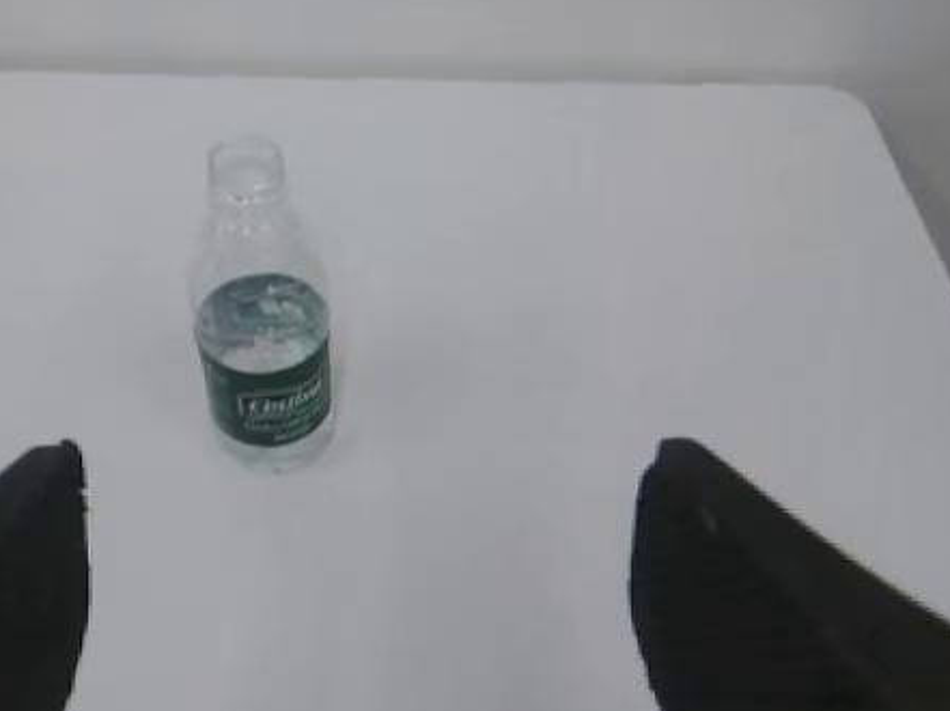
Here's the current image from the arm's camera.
- Please estimate the fingertips' distance from the bottle at [261, 309]. Report lengths in cm.
- About 30.8 cm.
